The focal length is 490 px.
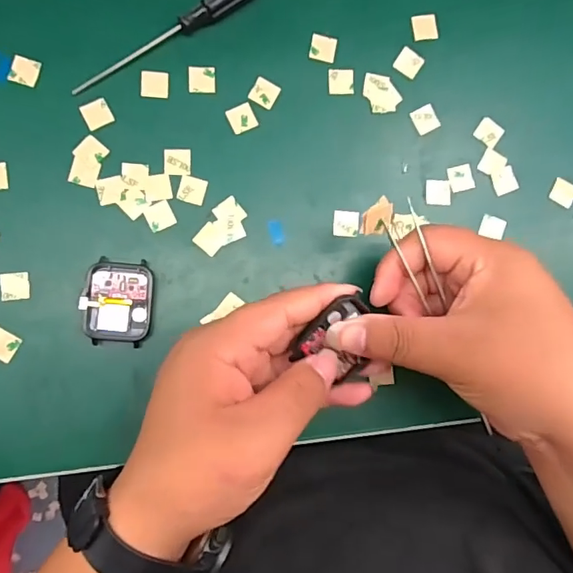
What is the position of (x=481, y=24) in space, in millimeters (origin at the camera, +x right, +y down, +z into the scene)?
(125, -169, 323)

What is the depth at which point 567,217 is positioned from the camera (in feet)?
1.068

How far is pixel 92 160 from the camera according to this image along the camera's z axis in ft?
0.927

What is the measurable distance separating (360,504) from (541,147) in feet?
0.814

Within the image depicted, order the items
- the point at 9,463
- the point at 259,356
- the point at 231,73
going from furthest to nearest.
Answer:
the point at 231,73 → the point at 9,463 → the point at 259,356

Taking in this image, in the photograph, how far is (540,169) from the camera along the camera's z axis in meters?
0.323

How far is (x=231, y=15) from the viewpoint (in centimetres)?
29.5

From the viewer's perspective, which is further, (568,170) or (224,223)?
(568,170)

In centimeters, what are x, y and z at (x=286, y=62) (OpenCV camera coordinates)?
(-0.1, -13.8, 30.3)

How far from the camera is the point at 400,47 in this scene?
313mm

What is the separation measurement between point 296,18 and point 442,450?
0.958ft

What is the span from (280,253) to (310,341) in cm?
6.9

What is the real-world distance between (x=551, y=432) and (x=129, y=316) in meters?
0.220

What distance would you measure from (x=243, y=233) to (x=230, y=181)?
0.108 ft

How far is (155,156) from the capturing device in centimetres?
28.8

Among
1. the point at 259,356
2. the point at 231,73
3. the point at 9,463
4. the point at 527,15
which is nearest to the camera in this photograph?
the point at 259,356

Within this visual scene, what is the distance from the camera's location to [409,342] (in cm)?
23.6

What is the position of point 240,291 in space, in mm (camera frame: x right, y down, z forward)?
(-28, 3, 290)

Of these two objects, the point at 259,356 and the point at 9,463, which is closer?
the point at 259,356

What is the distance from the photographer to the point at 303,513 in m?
0.263

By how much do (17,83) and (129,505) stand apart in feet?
0.790

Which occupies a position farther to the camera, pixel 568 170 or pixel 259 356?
pixel 568 170

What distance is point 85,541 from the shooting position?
0.704 feet
